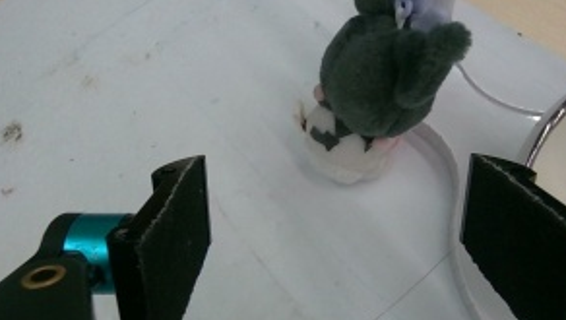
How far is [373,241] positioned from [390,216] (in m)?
0.019

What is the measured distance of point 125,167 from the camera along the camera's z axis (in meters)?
0.307

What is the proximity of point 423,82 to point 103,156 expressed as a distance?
24.0cm

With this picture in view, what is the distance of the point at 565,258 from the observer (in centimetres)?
7.1

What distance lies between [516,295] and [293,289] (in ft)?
0.566

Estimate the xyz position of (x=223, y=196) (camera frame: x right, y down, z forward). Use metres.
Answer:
(-0.039, 0.024, 0.279)

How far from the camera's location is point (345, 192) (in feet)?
0.871

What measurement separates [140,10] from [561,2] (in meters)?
0.351

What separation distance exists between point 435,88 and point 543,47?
16.7 cm

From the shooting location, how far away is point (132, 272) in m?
0.069

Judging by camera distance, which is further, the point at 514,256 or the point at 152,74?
the point at 152,74

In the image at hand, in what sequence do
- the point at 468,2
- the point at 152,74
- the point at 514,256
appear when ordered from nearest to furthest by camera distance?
the point at 514,256 < the point at 468,2 < the point at 152,74

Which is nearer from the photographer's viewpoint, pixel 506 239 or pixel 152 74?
pixel 506 239

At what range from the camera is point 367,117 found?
0.668 ft

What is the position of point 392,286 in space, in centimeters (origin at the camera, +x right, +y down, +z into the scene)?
(6.2, 7.1, 23.5)

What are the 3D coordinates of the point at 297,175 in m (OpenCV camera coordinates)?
(0.010, 0.010, 0.277)

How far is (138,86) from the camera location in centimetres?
34.2

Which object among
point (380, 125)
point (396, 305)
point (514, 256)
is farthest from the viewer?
point (396, 305)

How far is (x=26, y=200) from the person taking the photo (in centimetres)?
31.1

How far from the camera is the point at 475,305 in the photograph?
211mm

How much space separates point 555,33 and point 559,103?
17.7 cm

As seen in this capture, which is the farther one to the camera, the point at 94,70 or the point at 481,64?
the point at 94,70

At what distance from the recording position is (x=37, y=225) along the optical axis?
29.8 centimetres
